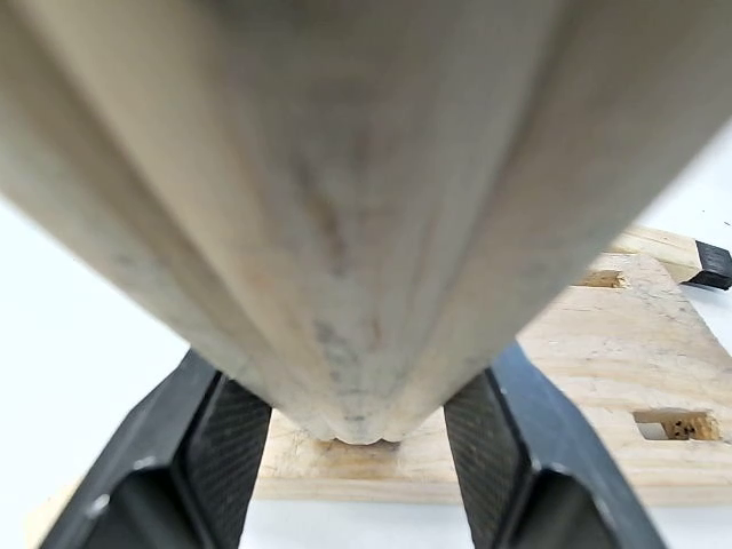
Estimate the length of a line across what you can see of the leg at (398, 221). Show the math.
Real size ≈ 6.2 cm
Edges: (37, 221), (631, 221)
Size in the image = 631 - 37 = 594 px
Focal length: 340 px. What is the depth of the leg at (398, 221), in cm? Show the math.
Depth = focal length · real size / size in the image = 340 · 6.2 / 594 = 3.5 cm
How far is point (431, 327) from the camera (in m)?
0.051
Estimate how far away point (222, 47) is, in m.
0.024
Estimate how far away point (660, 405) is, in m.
0.121
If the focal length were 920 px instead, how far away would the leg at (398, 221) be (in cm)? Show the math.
Depth = focal length · real size / size in the image = 920 · 6.2 / 594 = 9.6 cm
